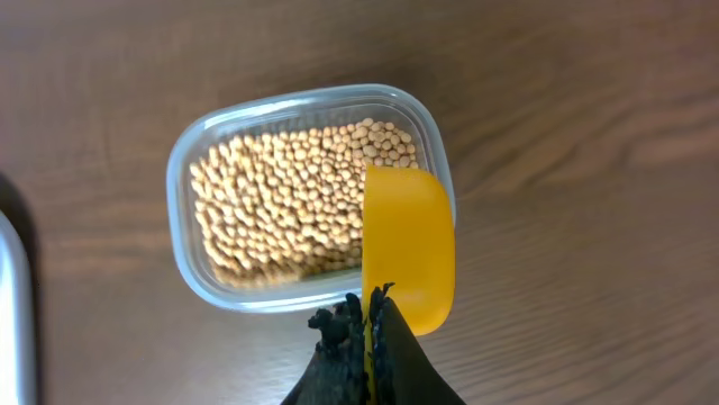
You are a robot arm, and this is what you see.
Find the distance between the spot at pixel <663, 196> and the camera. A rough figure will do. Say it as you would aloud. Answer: eleven inches
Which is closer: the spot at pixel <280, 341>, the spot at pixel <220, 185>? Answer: the spot at pixel <220, 185>
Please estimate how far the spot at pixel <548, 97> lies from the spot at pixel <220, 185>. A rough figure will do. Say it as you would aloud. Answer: ten inches
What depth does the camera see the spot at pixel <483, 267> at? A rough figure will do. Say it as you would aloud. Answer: eleven inches
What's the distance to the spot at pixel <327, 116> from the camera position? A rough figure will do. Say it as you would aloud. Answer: nine inches
